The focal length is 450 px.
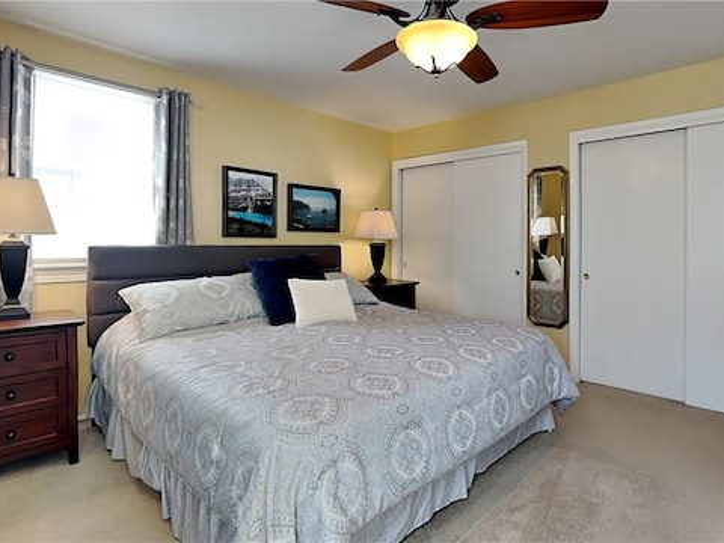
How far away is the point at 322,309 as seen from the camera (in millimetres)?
2888

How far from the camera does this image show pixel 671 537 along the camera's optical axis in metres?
1.73

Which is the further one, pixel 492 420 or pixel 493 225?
pixel 493 225

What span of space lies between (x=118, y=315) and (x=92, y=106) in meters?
1.40

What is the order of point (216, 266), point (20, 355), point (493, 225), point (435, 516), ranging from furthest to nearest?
1. point (493, 225)
2. point (216, 266)
3. point (20, 355)
4. point (435, 516)

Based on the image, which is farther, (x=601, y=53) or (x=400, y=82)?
(x=400, y=82)

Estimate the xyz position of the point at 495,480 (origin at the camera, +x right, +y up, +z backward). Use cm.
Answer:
(67, -104, -221)

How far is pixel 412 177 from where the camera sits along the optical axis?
16.6ft

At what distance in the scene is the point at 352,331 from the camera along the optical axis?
2.61 m

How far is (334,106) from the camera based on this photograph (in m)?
4.22

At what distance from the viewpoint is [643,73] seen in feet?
10.7

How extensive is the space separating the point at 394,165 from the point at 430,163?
499mm

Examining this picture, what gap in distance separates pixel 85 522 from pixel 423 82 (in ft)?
11.2

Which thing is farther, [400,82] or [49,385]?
[400,82]

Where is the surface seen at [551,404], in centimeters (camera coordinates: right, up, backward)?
(121, -85, -278)

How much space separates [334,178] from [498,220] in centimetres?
169

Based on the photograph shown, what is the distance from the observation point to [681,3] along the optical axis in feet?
7.58

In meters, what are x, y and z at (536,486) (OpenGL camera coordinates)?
(0.86, -1.05, -2.15)

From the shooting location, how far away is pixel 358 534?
1.55 metres

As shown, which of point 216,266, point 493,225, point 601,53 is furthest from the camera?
point 493,225

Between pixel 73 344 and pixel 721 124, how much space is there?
4.32 meters

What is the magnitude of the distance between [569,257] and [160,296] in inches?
124

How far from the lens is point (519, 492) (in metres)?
2.10
